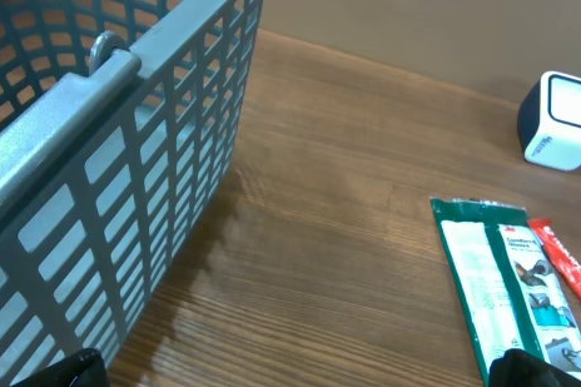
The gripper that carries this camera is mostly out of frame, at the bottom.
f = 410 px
TCP line-up move for the basket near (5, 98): left 25 centimetres and up 2 centimetres
L/R of the green packet w.r.t. gripper: right
forward distance from the jaw tips along the tool axis to the basket: 28 centimetres
axial distance tip to the green packet: 27 centimetres
